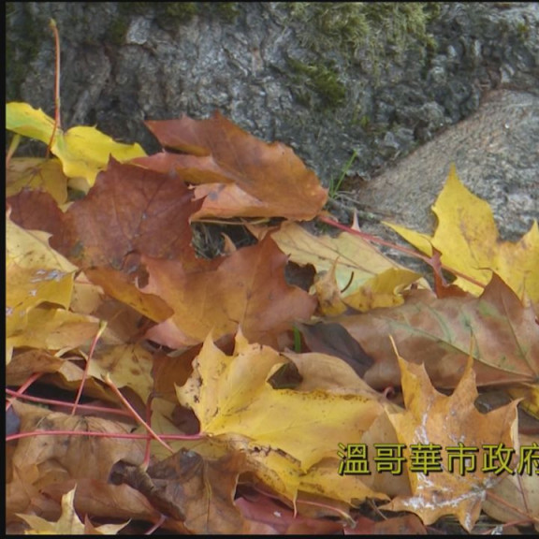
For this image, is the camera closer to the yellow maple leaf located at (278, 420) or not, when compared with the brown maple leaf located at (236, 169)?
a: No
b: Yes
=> b: Yes
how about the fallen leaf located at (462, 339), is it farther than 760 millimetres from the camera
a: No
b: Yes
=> b: Yes
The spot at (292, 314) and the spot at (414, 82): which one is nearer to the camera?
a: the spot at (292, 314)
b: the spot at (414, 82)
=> a: the spot at (292, 314)
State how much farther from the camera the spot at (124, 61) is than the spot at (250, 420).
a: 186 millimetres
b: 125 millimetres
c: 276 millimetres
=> c: 276 millimetres
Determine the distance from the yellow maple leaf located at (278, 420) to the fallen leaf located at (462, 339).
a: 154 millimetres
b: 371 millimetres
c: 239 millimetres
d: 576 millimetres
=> a: 154 millimetres
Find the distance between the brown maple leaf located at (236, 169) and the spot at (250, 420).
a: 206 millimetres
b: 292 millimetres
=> b: 292 millimetres
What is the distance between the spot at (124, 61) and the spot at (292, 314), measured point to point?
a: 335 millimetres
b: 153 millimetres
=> a: 335 millimetres
